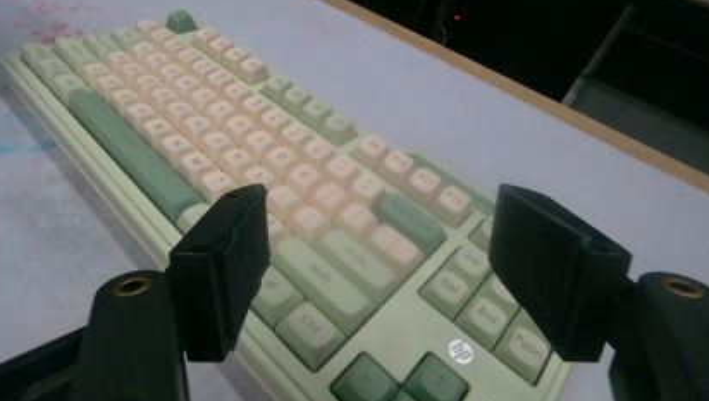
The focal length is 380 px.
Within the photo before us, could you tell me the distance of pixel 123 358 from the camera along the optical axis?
51mm

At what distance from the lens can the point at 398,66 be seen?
40.5cm

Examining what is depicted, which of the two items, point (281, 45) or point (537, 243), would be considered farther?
point (281, 45)

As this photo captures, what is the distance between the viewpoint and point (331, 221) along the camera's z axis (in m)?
0.187

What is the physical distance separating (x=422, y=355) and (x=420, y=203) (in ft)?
0.267

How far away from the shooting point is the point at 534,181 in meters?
0.298

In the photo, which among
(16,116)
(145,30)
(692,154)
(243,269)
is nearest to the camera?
(243,269)

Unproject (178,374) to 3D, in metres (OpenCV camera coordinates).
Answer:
(-0.023, 0.023, 0.049)

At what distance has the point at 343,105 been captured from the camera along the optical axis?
1.063 ft

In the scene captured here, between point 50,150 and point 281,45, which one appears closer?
point 50,150

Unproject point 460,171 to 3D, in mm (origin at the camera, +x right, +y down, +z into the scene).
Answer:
(81, -22, 288)

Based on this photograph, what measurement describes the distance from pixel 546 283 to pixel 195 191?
15.9 cm

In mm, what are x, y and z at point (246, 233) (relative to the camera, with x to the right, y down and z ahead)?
(-24, 7, 82)

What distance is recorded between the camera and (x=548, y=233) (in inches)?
3.16

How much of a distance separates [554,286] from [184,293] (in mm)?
73

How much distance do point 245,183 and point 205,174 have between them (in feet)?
0.065

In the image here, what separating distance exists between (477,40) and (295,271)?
1.867m

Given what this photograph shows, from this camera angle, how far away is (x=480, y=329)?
0.513 ft

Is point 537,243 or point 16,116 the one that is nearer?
point 537,243

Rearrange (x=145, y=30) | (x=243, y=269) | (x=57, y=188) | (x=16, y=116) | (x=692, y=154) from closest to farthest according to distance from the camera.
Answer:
(x=243, y=269), (x=57, y=188), (x=16, y=116), (x=145, y=30), (x=692, y=154)

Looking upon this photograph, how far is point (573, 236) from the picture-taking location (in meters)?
0.073

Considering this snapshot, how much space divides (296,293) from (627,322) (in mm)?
114

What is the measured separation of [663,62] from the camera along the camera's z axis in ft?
4.147
